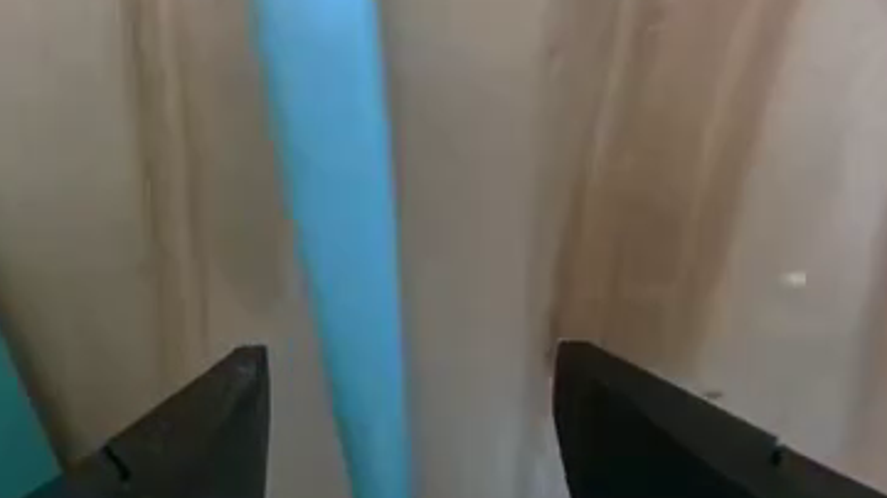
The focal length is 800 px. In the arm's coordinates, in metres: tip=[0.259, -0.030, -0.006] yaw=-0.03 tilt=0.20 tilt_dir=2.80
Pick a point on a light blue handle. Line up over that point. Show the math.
Light blue handle: pixel (328, 131)
Where the gripper would land: (413, 375)
Gap right in the image ≈ -0.011 m
Gap up in the image ≈ 0.034 m
Image right, in the arm's axes = (cos(yaw), sin(yaw)) = (cos(-0.03), sin(-0.03)) = (1.000, -0.030)
Image up, in the arm's axes = (-sin(yaw), cos(yaw)) = (0.030, 1.000)
Move = gap right × image right + gap up × image up = -0.011 × (1.000, -0.030) + 0.034 × (0.030, 1.000) = (-0.010, 0.034) m
Goal = tip + move = (0.259, -0.030) + (-0.010, 0.034) = (0.249, 0.004) m
Length of the move = √((-0.010)² + 0.034²) = 0.035 m
Already lined up (within 0.02 m)? 0.035 ≥ 0.02, so no
